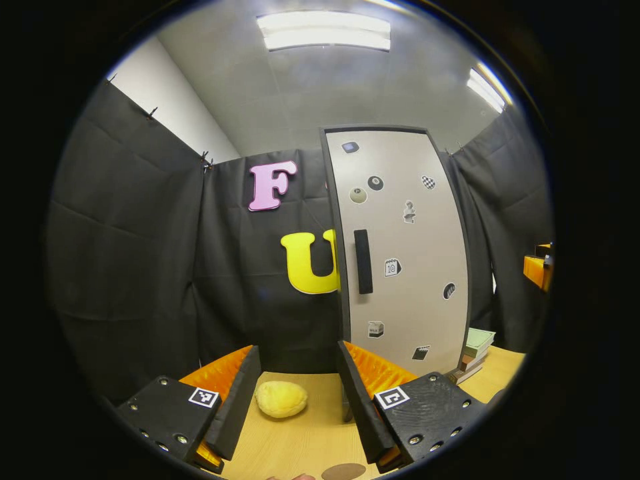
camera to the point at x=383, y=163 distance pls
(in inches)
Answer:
Approx. 22.4in.
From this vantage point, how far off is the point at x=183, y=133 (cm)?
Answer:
Approx. 146.7cm.
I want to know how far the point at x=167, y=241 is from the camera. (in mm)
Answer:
Approx. 925mm.
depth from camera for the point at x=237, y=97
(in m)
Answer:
Approx. 1.819m.
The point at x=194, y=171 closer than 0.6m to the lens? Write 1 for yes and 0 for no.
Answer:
0
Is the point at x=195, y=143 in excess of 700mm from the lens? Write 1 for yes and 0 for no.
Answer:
1
